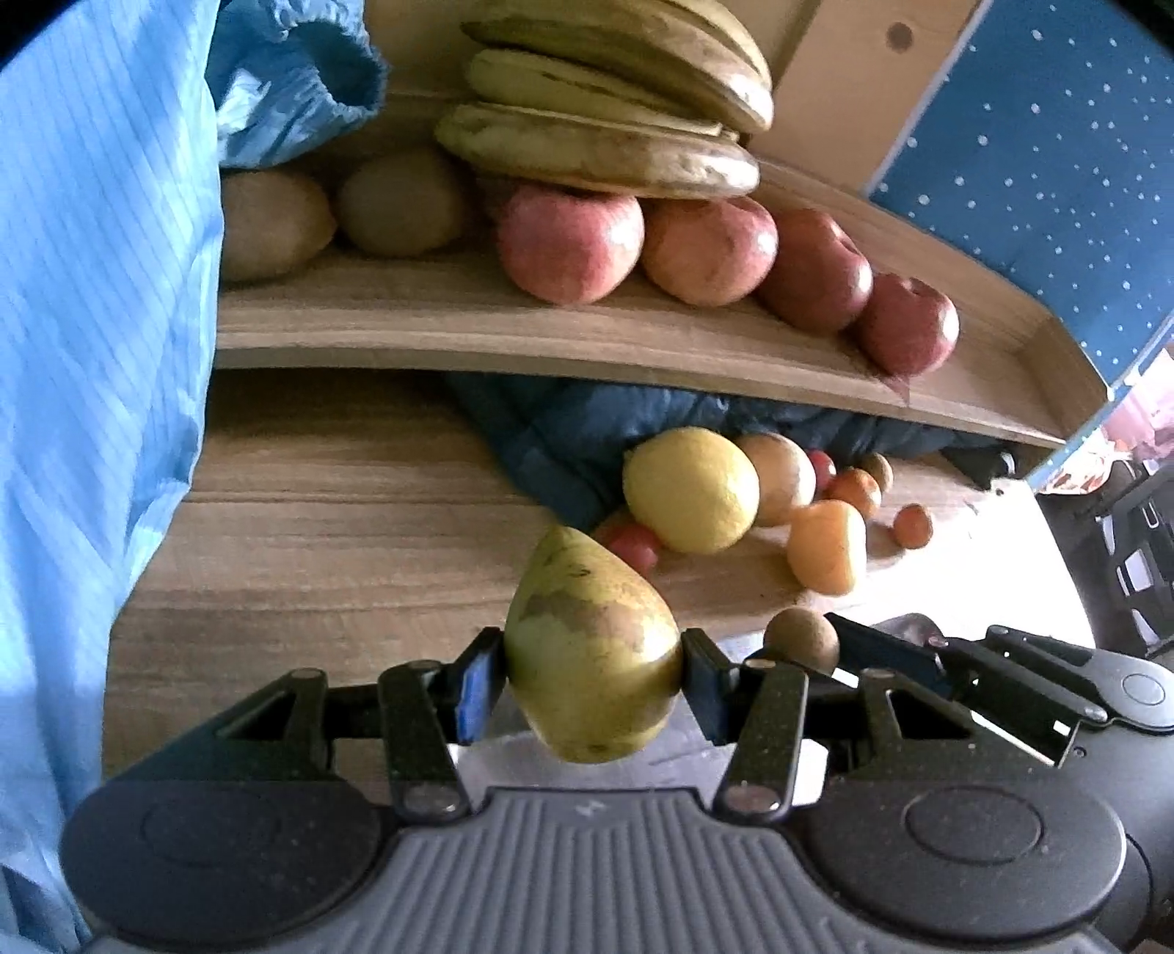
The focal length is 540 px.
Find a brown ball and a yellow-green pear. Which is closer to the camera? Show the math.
Brown ball: at (800, 639), depth ≈ 15.9 cm
Yellow-green pear: at (591, 646), depth ≈ 12.3 cm
Comparison: 12.3 < 15.9
Closer to the camera: yellow-green pear
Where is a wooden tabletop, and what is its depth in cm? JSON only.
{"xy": [331, 544], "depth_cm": 20.9}
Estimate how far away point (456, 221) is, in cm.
20.2
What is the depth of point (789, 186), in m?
0.25
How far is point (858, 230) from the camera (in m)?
0.28
